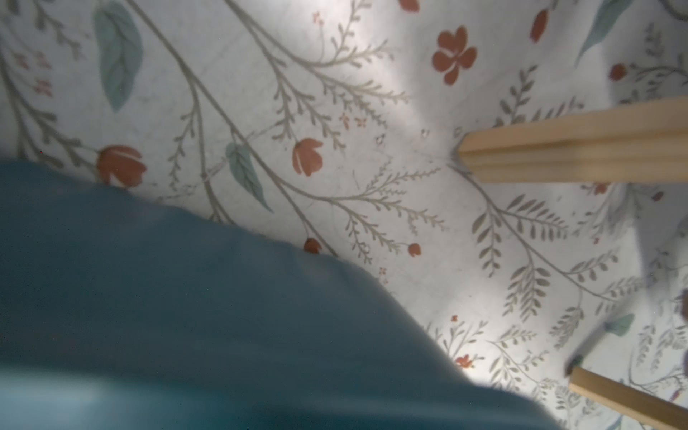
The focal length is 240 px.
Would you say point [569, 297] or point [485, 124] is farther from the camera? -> Point [569, 297], it's more distant.
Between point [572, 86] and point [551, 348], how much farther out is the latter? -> That's about 5.3cm.
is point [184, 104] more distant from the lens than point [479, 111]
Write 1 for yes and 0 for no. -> 0
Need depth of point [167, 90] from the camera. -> Looks like 6.7cm.
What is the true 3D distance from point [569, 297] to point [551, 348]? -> Looks like 3.5cm.
